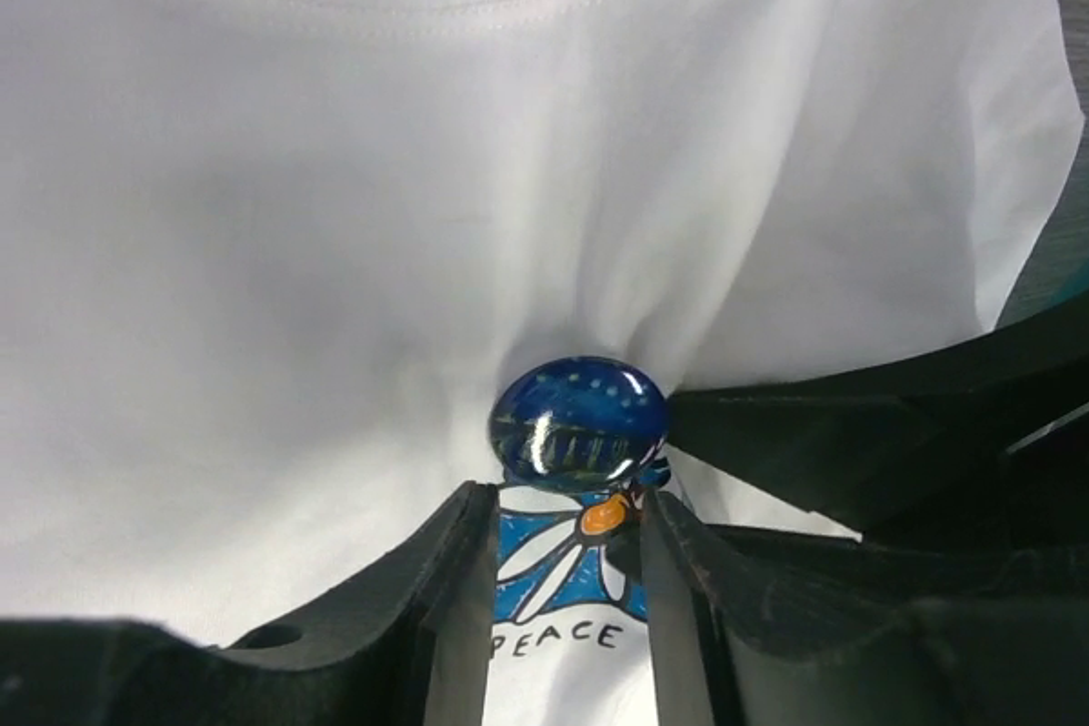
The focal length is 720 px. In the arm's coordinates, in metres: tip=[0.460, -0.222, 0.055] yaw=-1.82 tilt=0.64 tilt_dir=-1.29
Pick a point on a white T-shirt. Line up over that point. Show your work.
White T-shirt: at (313, 202)
Where the gripper would land: (507, 433)
Gap right in the image ≈ -0.033 m
Gap up in the image ≈ 0.059 m
Image right, in the arm's axes = (cos(yaw), sin(yaw)) = (cos(-1.82), sin(-1.82)) = (-0.247, -0.969)
Image up, in the arm's axes = (-sin(yaw), cos(yaw)) = (0.969, -0.247)
Move = gap right · image right + gap up · image up = -0.033 · (-0.247, -0.969) + 0.059 · (0.969, -0.247) = (0.065, 0.017) m
Target = tip + move = (0.460, -0.222) + (0.065, 0.017) = (0.525, -0.205) m
Length of the move = √(0.065² + 0.017²) = 0.067 m
Already lined up (within 0.02 m)? 0.067 ≥ 0.02, so no
